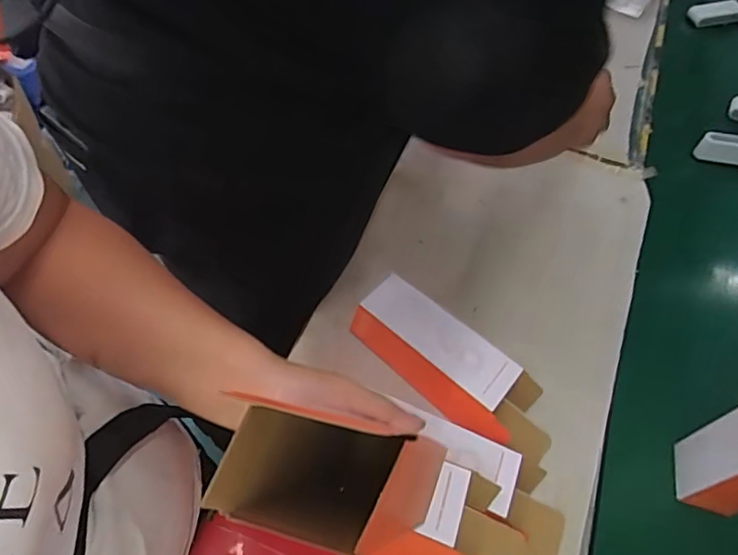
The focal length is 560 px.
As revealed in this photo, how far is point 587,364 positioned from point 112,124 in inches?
22.52

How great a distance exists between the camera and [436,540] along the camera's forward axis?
16.99 inches

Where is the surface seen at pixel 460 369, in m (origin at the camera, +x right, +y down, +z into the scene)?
(0.094, 0.095, 0.585)

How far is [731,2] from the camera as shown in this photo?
3.716 feet

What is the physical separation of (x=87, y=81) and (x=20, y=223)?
0.621 ft

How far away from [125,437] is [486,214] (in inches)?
21.70

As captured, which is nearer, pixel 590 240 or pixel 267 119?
pixel 267 119

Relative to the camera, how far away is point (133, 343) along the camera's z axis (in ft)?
1.122

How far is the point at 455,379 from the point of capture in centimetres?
57.8

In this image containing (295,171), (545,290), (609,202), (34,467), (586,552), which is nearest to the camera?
(34,467)

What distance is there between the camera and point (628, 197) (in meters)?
0.824

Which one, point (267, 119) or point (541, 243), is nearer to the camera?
point (267, 119)

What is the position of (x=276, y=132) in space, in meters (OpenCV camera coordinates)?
(-0.068, -0.105, 0.408)

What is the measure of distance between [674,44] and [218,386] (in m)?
1.118

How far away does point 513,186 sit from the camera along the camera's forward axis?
2.637 feet

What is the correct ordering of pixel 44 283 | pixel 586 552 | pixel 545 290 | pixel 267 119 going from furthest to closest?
pixel 545 290 → pixel 586 552 → pixel 267 119 → pixel 44 283

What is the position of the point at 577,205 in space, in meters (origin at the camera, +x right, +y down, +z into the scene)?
(0.292, -0.101, 0.808)

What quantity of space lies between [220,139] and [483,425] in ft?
1.177

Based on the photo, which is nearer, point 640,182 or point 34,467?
point 34,467

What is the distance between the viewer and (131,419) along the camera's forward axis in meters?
0.388

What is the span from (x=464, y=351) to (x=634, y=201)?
1.310 feet

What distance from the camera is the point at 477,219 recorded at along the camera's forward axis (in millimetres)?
768

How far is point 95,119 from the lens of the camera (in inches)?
17.27
